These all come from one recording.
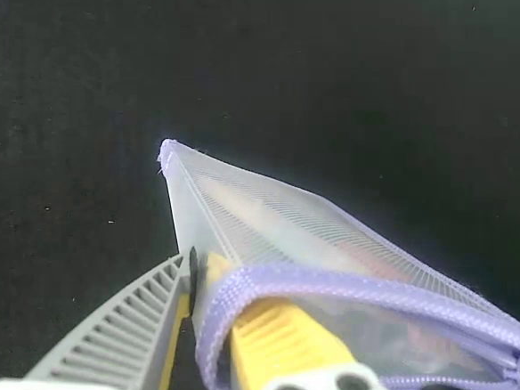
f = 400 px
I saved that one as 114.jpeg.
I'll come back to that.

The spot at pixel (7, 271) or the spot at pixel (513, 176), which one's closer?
the spot at pixel (7, 271)
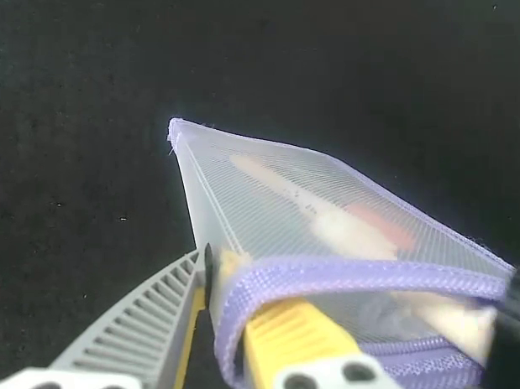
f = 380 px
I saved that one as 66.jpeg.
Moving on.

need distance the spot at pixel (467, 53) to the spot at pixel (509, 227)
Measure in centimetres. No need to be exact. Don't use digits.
fifteen centimetres
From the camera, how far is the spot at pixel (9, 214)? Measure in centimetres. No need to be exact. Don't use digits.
twenty-seven centimetres
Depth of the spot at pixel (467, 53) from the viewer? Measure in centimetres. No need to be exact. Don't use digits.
thirty-four centimetres
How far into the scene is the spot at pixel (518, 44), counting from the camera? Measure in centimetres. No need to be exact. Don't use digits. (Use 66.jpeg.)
thirty-four centimetres
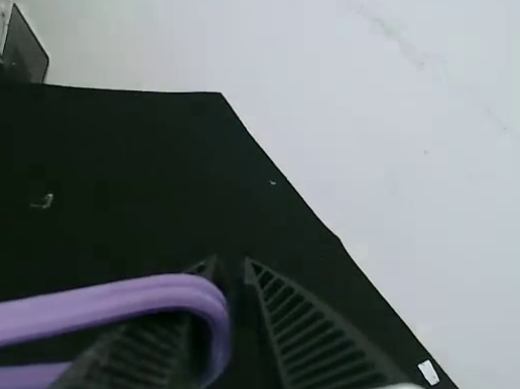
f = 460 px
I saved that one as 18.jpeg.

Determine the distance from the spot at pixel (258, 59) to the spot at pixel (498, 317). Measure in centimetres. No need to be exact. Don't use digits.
thirty-six centimetres
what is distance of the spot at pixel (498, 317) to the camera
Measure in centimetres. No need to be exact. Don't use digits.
thirty-nine centimetres
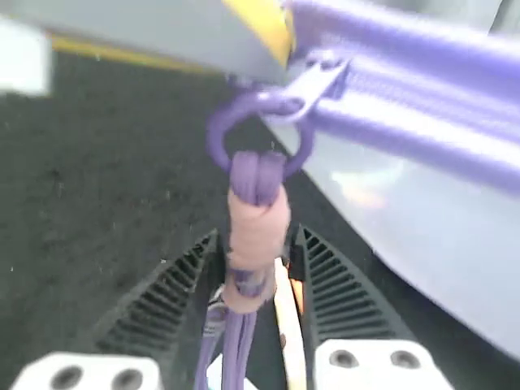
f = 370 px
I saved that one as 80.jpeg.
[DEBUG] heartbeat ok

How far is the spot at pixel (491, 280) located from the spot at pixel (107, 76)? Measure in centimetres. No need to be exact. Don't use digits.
thirty-five centimetres
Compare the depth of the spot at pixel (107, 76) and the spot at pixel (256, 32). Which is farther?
the spot at pixel (107, 76)
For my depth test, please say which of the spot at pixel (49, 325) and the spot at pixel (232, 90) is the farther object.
the spot at pixel (232, 90)
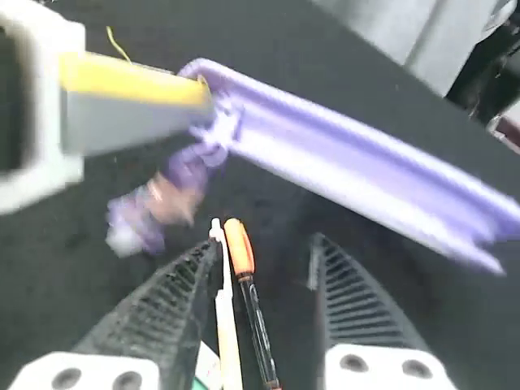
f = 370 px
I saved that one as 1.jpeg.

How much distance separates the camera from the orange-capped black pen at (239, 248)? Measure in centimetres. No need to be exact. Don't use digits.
twenty-six centimetres
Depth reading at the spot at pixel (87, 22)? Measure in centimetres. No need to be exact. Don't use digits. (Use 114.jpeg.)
thirty-two centimetres
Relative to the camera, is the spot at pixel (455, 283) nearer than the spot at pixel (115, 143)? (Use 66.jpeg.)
yes
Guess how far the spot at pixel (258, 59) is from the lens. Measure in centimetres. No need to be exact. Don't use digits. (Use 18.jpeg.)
fifty-three centimetres
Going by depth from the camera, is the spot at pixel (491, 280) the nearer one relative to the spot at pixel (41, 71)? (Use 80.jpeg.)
yes
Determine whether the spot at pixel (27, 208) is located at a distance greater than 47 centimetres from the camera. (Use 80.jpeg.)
no
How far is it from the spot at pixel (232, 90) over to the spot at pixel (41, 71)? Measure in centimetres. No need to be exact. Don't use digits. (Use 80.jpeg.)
seventeen centimetres
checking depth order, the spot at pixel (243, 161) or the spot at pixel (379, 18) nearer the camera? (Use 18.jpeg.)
the spot at pixel (379, 18)
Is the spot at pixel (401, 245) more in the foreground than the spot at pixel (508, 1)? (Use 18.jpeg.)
no
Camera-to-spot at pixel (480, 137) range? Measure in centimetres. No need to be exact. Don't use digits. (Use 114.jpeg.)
thirty-six centimetres
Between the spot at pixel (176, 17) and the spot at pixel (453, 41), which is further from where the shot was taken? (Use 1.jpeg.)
the spot at pixel (453, 41)
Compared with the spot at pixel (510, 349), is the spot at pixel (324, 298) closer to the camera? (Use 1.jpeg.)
yes
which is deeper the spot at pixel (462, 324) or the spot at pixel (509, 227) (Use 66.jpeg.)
the spot at pixel (509, 227)
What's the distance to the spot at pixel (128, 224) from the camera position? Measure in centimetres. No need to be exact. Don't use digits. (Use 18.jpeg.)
thirty-eight centimetres
